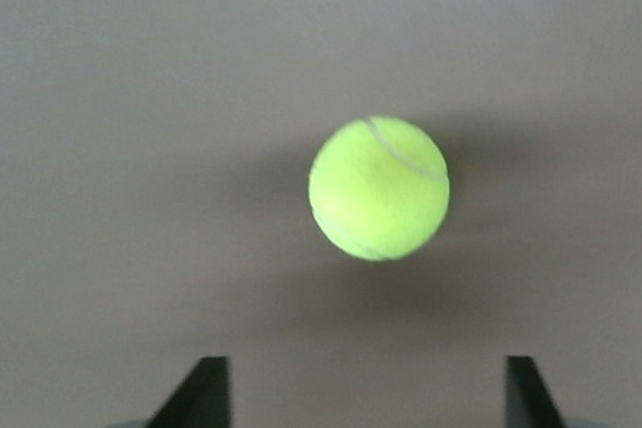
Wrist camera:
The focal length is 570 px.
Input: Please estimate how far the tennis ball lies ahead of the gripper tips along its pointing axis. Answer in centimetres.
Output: ~8.9 centimetres
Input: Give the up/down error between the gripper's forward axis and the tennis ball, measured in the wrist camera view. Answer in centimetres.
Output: up by 4.5 centimetres
